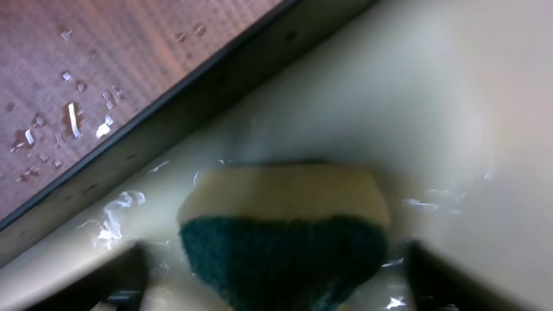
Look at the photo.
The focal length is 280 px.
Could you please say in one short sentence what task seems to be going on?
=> A wet, pale surface seems to be being wiped or scrubbed.
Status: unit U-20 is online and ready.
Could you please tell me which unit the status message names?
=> U-20
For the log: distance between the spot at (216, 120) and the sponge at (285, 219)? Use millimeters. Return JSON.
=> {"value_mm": 35}
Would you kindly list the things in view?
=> Tan and dark green sponge, wet pale surface, brown surface with water droplets, dark edge strip, blurry dark gripper tips
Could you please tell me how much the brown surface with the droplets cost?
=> Sorry, the photo can't show its price.
